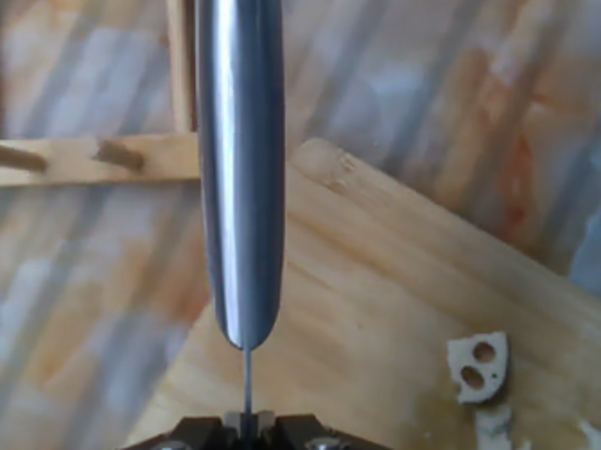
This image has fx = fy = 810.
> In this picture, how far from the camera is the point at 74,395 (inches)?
I'd estimate 15.2 in.
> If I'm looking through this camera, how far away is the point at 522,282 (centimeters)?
37.3 cm or so.
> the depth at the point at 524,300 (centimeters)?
Around 37.4 cm.
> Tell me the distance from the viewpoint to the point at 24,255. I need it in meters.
That's 0.383 m.
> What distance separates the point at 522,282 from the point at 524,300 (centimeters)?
They're about 0.8 cm apart.
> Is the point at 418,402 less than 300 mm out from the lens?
no
